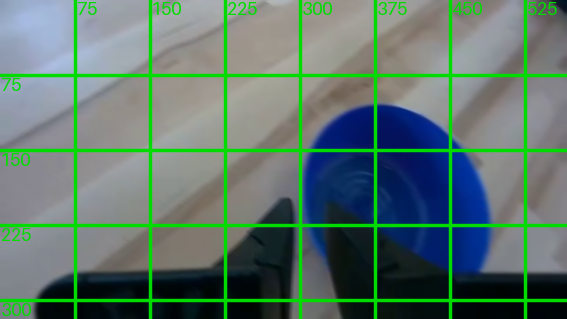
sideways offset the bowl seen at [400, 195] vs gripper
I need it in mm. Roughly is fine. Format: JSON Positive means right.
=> {"right_mm": 73}
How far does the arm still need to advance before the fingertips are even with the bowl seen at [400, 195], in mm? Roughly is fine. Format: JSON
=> {"value_mm": 94}
